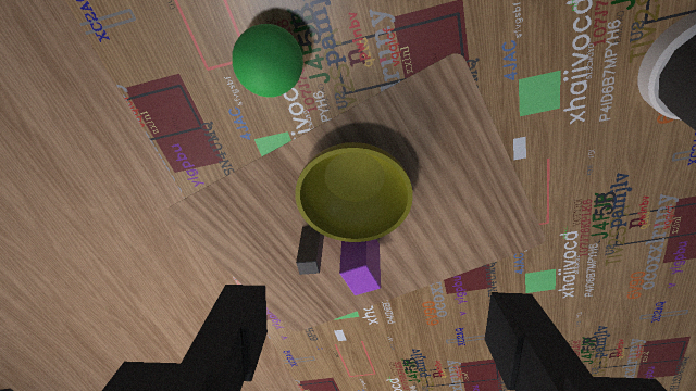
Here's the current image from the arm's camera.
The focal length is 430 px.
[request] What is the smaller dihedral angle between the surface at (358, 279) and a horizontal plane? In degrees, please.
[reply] 0
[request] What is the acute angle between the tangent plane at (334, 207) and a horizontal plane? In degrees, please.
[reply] 48
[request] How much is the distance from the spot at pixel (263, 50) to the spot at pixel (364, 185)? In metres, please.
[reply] 0.18
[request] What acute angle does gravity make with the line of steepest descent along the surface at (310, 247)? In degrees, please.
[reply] 0
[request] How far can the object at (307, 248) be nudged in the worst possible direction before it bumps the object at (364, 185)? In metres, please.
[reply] 0.02
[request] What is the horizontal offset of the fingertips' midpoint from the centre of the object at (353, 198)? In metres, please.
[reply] 0.13
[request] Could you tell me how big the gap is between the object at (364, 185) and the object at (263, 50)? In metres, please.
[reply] 0.06
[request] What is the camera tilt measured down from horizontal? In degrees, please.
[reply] 54
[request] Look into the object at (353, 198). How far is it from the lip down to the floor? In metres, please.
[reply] 0.04
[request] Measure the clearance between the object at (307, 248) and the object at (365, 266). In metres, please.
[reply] 0.02
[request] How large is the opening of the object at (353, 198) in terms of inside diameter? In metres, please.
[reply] 0.10
